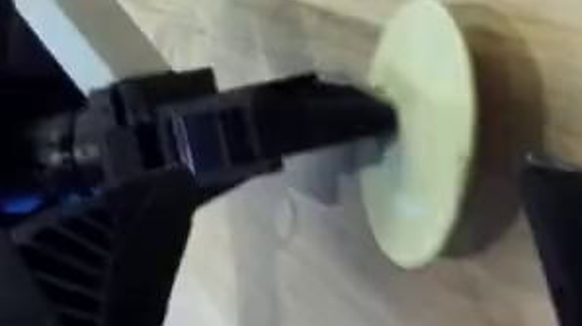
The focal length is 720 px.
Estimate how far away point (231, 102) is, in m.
0.306
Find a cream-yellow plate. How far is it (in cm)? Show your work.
Position in the image: (415, 180)
Endpoints: (409, 266), (431, 1)
Size in the image = sqrt((431 - 409)**2 + (266 - 1)**2) = 266 px
Real size ~ 11.2 cm
Distance from the camera = focal length * real size / size in the image = 720 * 11.2 / 266 = 30.3 cm
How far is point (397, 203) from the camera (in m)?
0.319
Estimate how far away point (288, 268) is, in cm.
42.3
